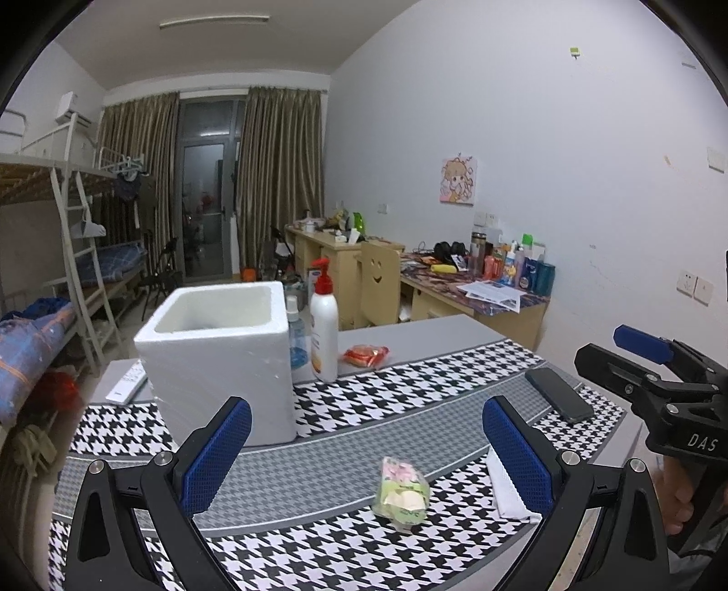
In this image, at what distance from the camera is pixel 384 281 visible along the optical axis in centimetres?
130.3

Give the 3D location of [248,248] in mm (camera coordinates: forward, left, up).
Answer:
(3429, 1573, 908)

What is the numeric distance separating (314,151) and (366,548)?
4.097 metres

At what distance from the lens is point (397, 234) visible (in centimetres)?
219.5

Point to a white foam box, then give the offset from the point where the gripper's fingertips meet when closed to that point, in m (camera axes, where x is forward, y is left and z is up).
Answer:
(219, 350), offset (0.117, 0.144, 0.001)

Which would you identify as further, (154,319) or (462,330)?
(462,330)

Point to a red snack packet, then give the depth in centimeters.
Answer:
(366, 356), 50.3 centimeters

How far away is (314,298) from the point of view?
42.0 cm

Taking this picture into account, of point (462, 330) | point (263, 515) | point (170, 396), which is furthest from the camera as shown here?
point (462, 330)

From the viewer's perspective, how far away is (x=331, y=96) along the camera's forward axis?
301.5 centimetres

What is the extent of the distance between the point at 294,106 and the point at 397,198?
2.453 meters

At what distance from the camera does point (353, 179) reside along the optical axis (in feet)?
9.103

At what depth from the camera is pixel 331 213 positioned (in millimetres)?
3433

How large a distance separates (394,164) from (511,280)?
1485 millimetres

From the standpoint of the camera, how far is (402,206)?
2.078 meters

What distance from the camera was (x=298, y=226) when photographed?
3010 mm

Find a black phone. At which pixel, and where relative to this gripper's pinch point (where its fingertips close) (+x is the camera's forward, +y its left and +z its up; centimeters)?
(558, 394), offset (27.7, -35.0, -10.7)

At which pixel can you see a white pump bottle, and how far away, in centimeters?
(324, 337), 42.3 centimeters

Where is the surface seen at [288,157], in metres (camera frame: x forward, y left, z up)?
(3.243, 1.053, 2.148)

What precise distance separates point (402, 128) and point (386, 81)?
2.201ft

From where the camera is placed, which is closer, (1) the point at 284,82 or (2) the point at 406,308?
(2) the point at 406,308
